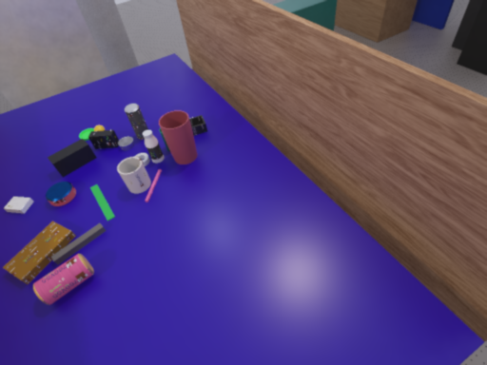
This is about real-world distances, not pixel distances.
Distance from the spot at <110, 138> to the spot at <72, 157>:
144 millimetres
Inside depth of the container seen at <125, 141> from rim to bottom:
21 millimetres
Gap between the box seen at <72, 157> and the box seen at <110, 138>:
18 millimetres
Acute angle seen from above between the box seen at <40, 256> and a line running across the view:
62°
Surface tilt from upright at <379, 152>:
0°
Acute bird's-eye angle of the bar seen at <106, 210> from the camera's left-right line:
54°
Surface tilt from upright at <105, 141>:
1°
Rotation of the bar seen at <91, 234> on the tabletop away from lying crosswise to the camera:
45°
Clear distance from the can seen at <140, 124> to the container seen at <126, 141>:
20 millimetres
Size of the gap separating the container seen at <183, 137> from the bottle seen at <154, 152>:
34 millimetres
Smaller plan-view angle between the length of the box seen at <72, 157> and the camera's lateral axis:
44°
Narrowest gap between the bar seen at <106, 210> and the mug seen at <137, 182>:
78 millimetres
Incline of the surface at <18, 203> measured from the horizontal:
1°
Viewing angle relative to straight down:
43°
